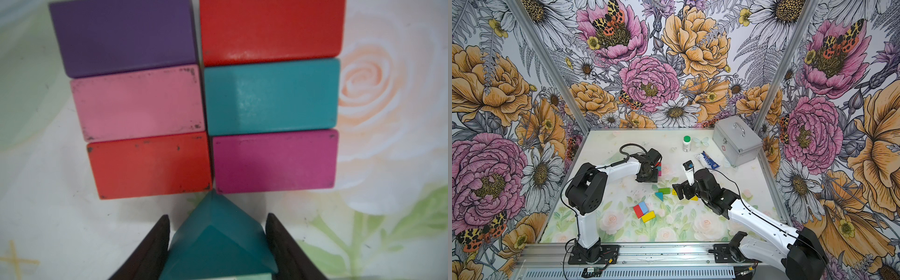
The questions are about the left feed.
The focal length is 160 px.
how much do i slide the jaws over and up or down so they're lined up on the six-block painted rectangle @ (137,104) 4.0 centimeters to the left / 6.6 centimeters up.
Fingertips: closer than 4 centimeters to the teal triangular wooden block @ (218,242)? Yes.
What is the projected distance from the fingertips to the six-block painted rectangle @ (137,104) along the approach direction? 1.3 centimeters.
